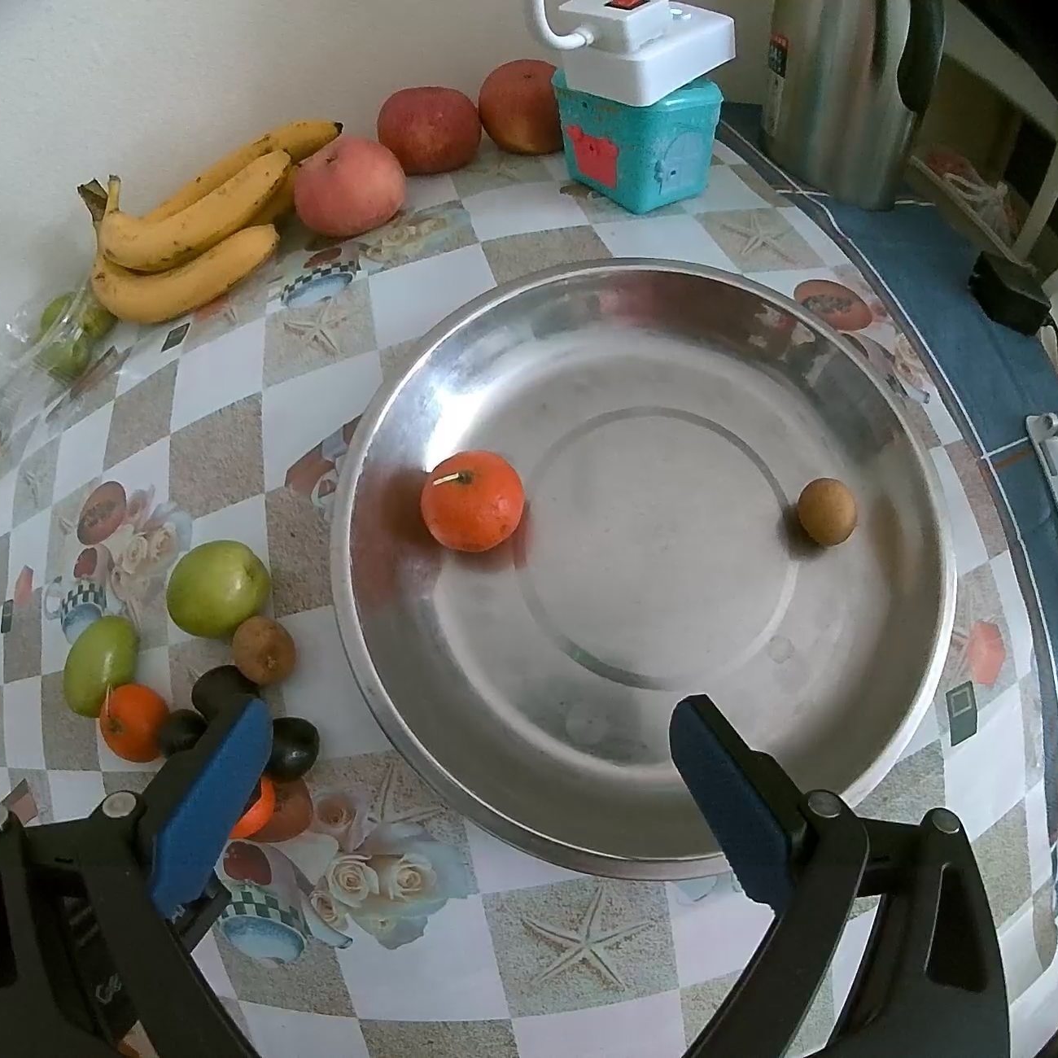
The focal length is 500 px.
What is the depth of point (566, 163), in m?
0.238
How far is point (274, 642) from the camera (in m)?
0.176
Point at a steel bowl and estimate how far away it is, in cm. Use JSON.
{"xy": [666, 405], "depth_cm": 18.9}
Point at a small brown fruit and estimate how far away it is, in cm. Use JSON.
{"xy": [264, 648], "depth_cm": 17.4}
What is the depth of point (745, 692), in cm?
15.3
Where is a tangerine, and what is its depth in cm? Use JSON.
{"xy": [471, 501], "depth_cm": 16.5}
